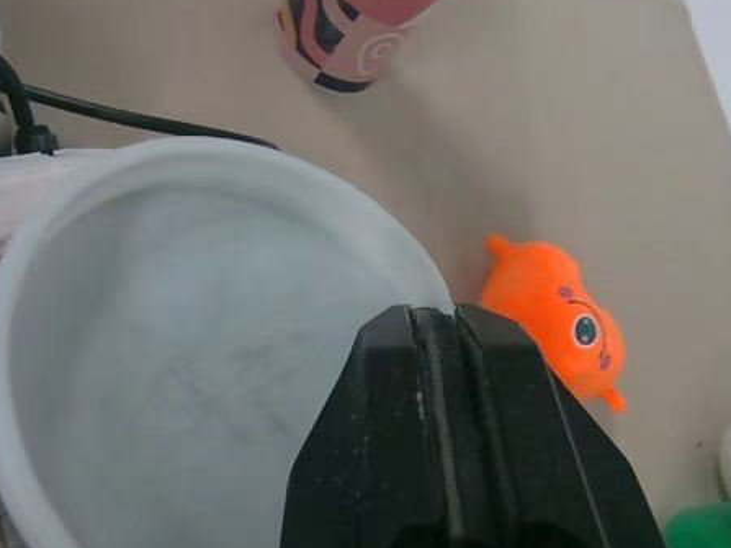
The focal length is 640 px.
Distance of the spot at pixel (550, 306) from the lens?
A. 17.7 cm
B. 30.4 cm
Answer:
B.
What's the camera's distance to the white lid at (183, 416)?
A. 7.0 cm
B. 9.9 cm
Answer:
B.
How far back from the lens is the spot at pixel (115, 192)?
A. 5.5 cm
B. 14.6 cm
C. 9.0 cm
Answer:
C.
Estimate the camera's range to the spot at pixel (414, 309).
A. 14.2 cm
B. 22.7 cm
C. 8.9 cm
D. 5.6 cm
Answer:
C.
distance camera the spot at pixel (380, 213)
A. 3.2 cm
B. 10.8 cm
C. 5.9 cm
D. 19.8 cm
Answer:
B.
Is it the case that the spot at pixel (538, 445) lies farther from the camera than the spot at pixel (221, 471)?
A. Yes
B. No
Answer:
B.
What's the spatial distance between the white lid at (183, 416) and the spot at pixel (538, 445)?
A. 17.2 cm
B. 12.0 cm
C. 5.8 cm
D. 8.3 cm
Answer:
C.
Distance of the spot at pixel (730, 134) from the lens?
A. 43.6 cm
B. 65.3 cm
Answer:
B.
